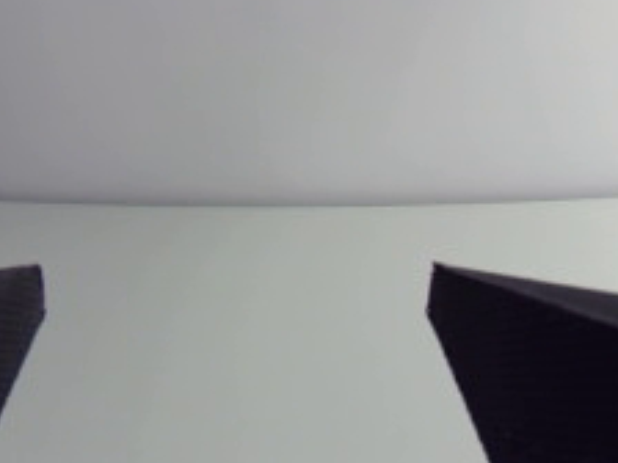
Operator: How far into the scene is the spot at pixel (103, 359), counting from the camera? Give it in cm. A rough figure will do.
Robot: 45 centimeters
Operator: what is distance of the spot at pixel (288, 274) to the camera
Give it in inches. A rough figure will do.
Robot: 24 inches
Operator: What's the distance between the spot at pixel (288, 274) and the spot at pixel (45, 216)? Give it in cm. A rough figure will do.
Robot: 34 centimeters
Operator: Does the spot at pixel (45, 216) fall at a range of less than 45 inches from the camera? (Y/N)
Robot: Y
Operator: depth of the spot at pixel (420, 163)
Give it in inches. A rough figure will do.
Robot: 32 inches
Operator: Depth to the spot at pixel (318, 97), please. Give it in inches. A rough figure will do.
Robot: 30 inches
